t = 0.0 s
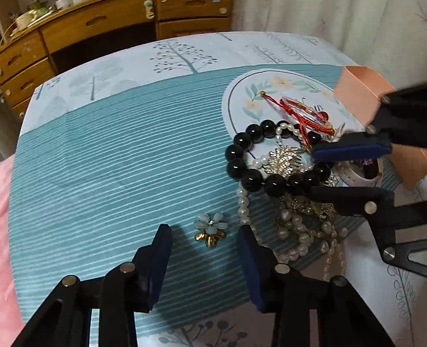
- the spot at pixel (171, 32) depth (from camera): 70.9cm
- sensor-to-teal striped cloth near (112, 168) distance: 14.7cm
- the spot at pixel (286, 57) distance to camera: 27.5cm
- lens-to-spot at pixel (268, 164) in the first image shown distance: 15.0cm
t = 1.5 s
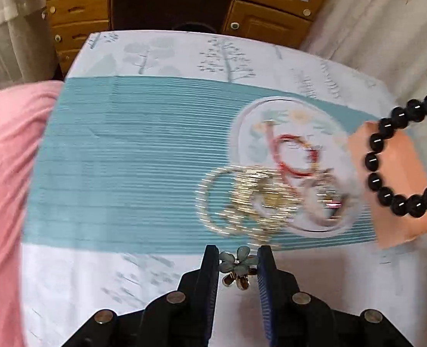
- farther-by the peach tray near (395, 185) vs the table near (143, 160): 5.6cm
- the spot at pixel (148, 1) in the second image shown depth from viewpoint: 88.4cm
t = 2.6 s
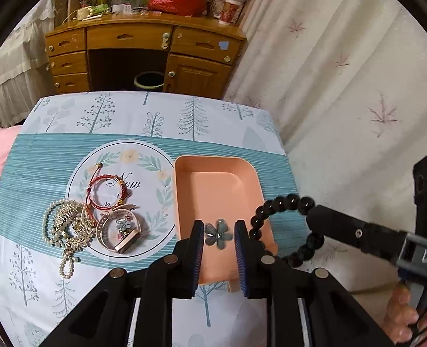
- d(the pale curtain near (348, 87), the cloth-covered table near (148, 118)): 38.2cm
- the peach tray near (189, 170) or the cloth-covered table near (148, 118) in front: The peach tray
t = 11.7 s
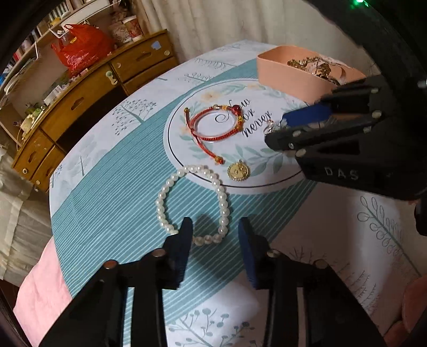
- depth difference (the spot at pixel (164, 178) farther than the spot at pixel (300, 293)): 7.2cm
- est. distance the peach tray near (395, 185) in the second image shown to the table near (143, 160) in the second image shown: 37.1cm
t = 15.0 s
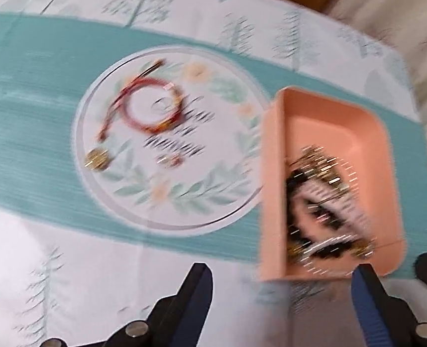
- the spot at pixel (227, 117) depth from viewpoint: 30.5cm
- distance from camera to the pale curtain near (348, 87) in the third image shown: 21.4cm
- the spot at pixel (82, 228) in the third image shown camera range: 19.7cm
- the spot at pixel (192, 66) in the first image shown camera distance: 22.9cm
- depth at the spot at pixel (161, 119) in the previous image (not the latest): 21.6cm
